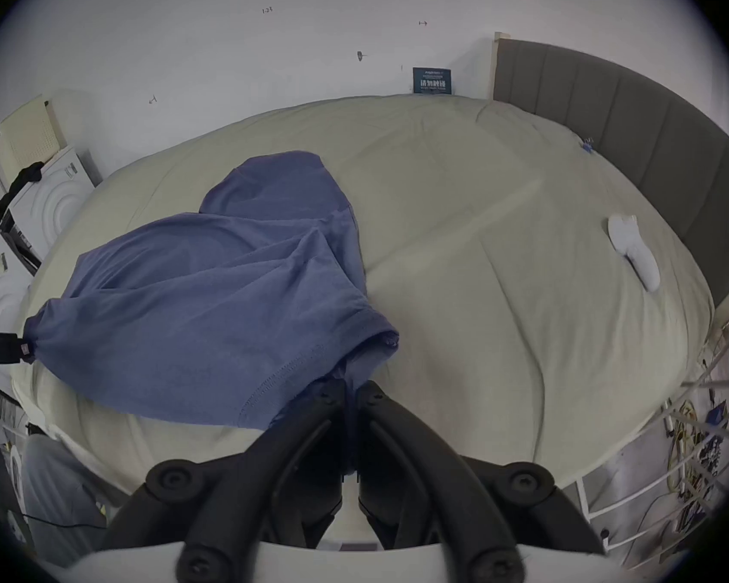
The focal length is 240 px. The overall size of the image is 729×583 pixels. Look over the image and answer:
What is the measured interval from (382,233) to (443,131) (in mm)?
359

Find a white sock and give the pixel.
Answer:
[631,247]

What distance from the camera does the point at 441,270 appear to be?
23.1 centimetres

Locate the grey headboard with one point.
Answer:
[639,125]

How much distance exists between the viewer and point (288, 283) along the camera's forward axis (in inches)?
8.16

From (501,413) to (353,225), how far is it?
0.753ft

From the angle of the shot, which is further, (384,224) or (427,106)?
(427,106)

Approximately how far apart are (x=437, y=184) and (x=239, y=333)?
0.31 m

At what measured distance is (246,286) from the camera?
20.7 cm

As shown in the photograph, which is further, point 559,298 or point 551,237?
point 551,237

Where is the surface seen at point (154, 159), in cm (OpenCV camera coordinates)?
(-85.4, -52.5, 64.8)

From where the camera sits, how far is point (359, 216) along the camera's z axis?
0.28 meters

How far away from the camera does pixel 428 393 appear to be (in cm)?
16.8

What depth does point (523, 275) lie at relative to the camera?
0.22 metres

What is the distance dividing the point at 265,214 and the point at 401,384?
0.25m

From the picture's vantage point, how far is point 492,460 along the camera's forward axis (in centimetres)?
13.4

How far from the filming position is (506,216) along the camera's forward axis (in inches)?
10.62

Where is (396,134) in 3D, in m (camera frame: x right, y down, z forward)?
(0.069, -0.322, 0.434)
